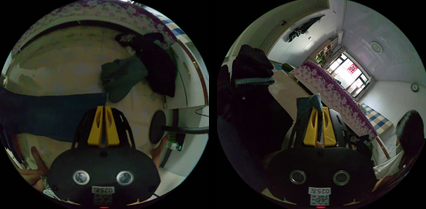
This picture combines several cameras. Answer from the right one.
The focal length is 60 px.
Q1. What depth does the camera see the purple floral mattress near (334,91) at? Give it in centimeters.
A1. 143.6 cm

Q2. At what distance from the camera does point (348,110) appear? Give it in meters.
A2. 1.545 m

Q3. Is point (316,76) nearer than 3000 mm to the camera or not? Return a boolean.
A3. true

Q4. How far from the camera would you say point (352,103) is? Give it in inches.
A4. 58.9 in

